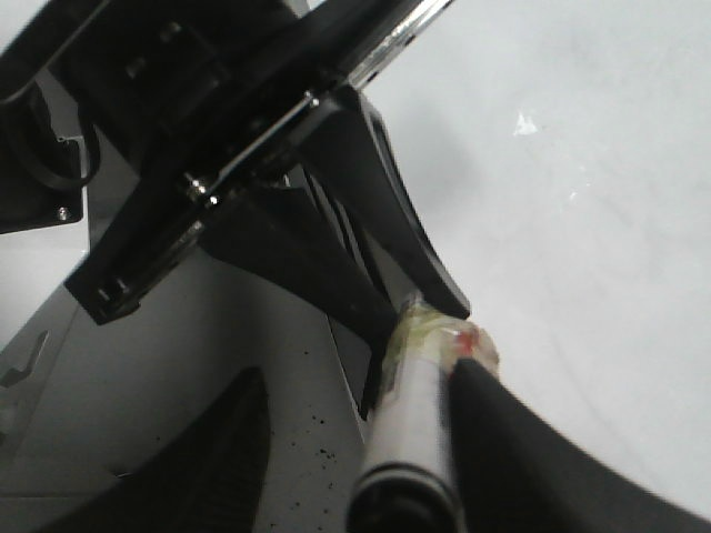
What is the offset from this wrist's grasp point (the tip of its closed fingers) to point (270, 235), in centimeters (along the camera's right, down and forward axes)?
(-2.4, -3.7, 2.4)

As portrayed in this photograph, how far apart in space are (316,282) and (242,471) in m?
0.063

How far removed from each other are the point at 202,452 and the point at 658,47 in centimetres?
23.5

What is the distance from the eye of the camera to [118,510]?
65 mm

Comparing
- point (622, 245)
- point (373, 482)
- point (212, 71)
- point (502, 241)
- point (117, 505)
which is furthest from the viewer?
point (502, 241)

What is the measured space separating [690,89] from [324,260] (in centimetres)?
16.7

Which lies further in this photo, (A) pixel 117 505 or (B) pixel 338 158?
(B) pixel 338 158

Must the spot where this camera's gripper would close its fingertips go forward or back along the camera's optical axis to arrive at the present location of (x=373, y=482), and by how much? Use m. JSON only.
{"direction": "back", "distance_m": 0.028}

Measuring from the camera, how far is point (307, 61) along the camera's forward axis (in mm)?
136

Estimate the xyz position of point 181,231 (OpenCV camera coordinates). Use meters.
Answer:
(-0.045, -0.006, 0.136)

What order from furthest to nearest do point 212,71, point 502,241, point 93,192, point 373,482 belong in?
point 93,192, point 502,241, point 212,71, point 373,482

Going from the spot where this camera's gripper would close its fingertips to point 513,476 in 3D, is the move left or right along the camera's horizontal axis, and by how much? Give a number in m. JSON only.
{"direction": "right", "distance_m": 0.021}

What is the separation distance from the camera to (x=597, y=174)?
0.228 m

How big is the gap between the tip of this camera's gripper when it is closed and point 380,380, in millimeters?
22

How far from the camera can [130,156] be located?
0.448 ft

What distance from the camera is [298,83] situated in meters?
0.138

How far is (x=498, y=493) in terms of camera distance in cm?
8.5

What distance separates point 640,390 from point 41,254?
0.914 feet

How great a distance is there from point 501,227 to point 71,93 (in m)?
0.180

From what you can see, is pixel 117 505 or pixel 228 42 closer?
pixel 117 505

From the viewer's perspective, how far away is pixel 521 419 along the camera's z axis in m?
0.088

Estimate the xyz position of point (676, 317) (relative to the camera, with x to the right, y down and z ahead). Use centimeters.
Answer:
(11.4, 2.2, 19.9)

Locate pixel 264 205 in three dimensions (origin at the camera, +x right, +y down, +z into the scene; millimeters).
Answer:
(-24, -13, 140)

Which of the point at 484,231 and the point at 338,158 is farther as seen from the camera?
the point at 484,231

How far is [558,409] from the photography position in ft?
0.715

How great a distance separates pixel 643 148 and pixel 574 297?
65 mm

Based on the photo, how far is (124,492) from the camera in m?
0.069
